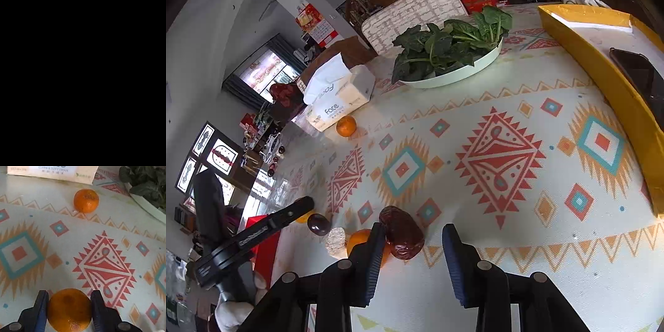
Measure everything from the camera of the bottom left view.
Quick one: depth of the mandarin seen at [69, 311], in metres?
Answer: Approximately 0.106 m
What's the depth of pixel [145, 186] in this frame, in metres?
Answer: Approximately 0.251 m
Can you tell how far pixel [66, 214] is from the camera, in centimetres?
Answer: Approximately 20.4 cm
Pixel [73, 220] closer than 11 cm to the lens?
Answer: No
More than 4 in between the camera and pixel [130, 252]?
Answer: Yes
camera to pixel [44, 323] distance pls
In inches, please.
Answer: Approximately 3.9 in
